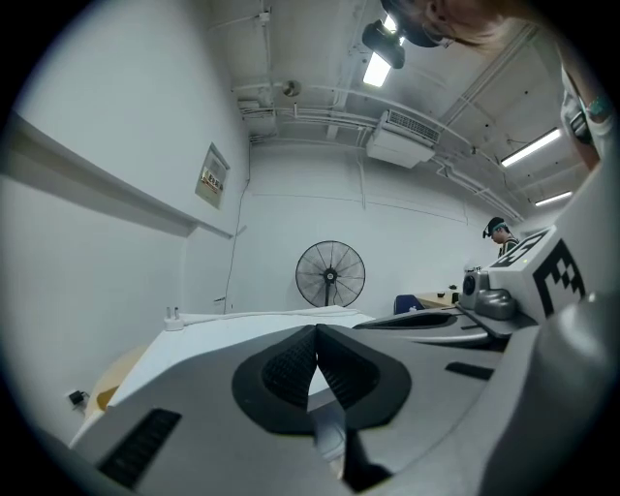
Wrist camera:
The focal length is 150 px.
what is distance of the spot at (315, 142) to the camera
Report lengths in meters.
approximately 1.97 meters
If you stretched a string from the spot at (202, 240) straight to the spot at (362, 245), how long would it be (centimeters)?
approximately 187 centimeters
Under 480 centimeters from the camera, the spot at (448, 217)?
yes
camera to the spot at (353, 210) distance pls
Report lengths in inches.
approximately 77 inches
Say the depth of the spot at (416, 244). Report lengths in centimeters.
approximately 200 centimeters
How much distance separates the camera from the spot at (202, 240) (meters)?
approximately 1.19 meters
